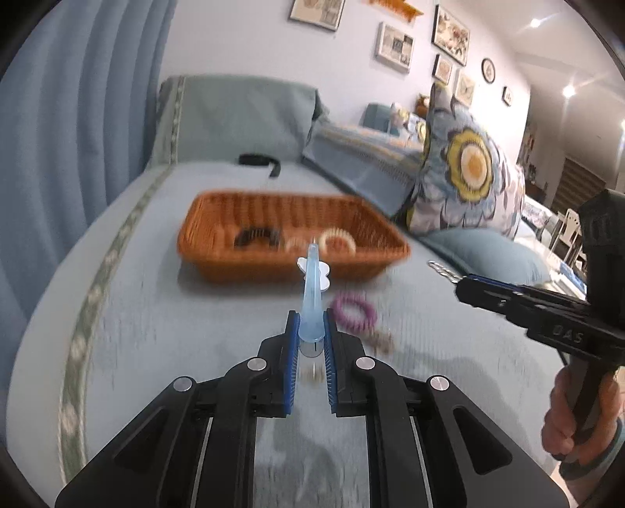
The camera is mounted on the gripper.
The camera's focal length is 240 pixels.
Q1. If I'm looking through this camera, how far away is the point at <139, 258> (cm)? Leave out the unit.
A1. 29.0

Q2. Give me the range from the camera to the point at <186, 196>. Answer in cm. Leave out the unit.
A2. 52.5

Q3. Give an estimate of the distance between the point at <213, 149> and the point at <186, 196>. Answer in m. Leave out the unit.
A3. 0.575

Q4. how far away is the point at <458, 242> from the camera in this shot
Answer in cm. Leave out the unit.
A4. 47.0

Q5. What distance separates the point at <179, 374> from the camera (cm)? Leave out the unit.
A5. 17.1

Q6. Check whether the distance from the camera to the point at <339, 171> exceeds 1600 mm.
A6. nope

